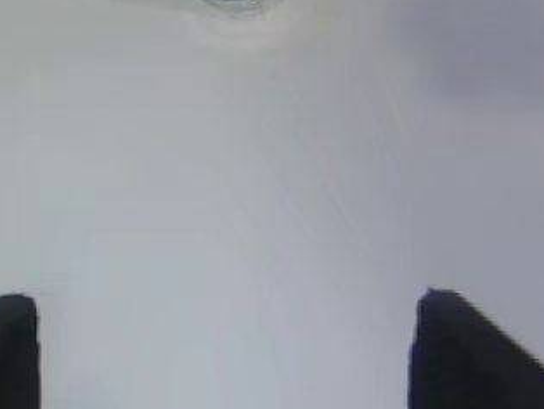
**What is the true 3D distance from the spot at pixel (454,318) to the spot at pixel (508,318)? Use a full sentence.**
The direct distance between the spot at pixel (454,318) and the spot at pixel (508,318) works out to 0.277 meters.

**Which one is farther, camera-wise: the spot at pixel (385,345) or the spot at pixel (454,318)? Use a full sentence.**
In this photo, of the spot at pixel (385,345) and the spot at pixel (454,318), the more distant one is the spot at pixel (385,345).

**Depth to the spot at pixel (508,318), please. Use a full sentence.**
From the lens, the spot at pixel (508,318) is about 0.376 meters away.

